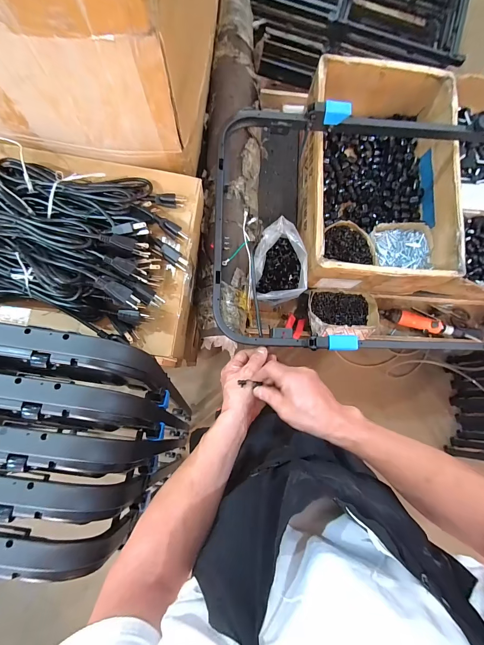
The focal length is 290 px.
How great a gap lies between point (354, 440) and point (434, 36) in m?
2.148

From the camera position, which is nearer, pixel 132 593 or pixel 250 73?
pixel 132 593

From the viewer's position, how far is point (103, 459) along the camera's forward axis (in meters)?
0.412

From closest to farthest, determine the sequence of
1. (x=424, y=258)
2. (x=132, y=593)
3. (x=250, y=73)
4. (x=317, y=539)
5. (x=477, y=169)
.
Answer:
1. (x=317, y=539)
2. (x=132, y=593)
3. (x=250, y=73)
4. (x=424, y=258)
5. (x=477, y=169)

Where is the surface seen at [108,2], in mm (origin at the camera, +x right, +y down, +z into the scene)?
(-142, -341, 311)

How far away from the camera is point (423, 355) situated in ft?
4.750

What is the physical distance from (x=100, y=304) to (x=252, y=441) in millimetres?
424

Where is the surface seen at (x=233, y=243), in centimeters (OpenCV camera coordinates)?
(-1.8, -16.7, 61.3)

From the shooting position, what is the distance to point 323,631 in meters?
0.218

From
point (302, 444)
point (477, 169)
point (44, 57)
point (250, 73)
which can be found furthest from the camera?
point (477, 169)

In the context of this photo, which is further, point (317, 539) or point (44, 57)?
point (44, 57)

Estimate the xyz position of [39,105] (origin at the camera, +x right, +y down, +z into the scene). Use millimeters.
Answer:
(-303, -324, 436)

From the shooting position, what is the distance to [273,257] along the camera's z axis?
750 millimetres

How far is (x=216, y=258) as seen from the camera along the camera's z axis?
562mm

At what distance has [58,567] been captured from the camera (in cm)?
38.7

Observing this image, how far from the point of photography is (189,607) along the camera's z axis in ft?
0.903

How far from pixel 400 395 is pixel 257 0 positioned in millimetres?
1913

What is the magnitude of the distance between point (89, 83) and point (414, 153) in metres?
0.850

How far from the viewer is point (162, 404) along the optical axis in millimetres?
577

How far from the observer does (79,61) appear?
36.9 centimetres

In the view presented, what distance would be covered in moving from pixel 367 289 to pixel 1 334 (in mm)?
744

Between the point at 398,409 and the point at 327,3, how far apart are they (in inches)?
72.20

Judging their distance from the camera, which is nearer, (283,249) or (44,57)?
(44,57)
